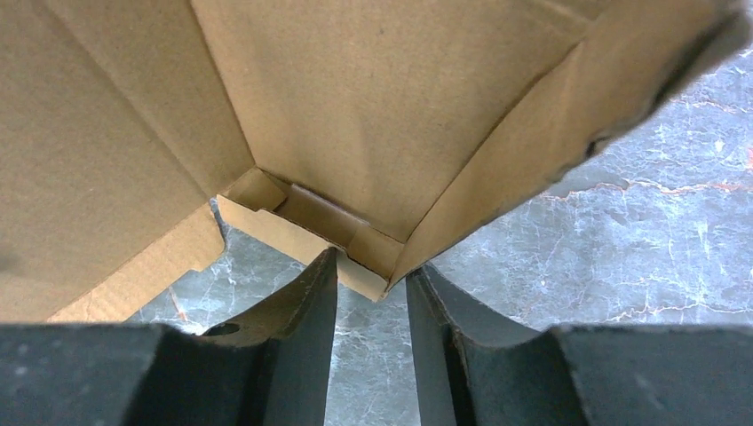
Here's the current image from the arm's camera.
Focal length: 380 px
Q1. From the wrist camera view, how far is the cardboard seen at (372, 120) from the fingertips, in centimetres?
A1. 6.9 centimetres.

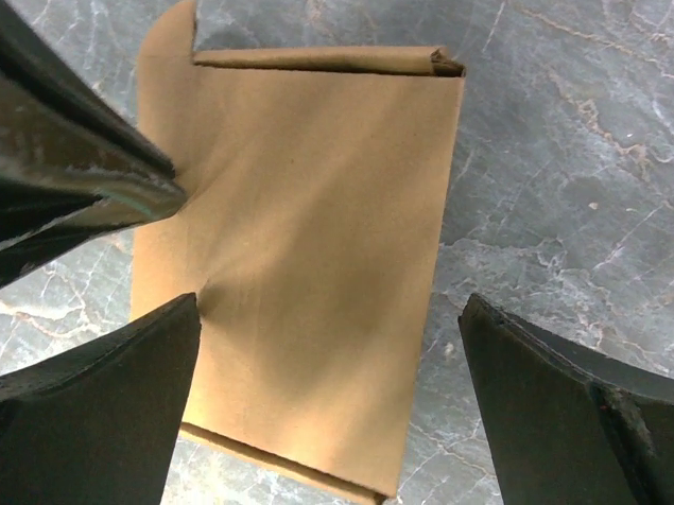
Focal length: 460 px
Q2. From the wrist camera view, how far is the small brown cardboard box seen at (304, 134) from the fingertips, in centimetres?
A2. 5.4 centimetres.

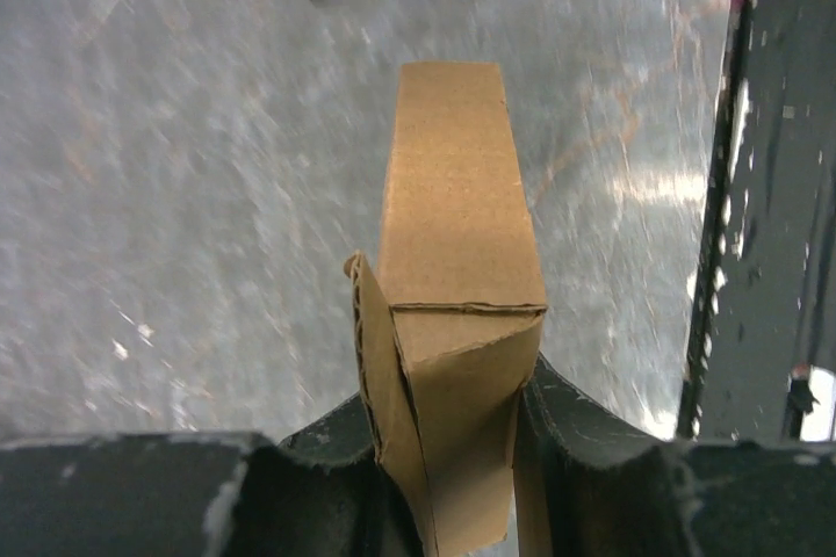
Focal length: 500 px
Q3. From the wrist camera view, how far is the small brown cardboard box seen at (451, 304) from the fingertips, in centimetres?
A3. 6.7 centimetres.

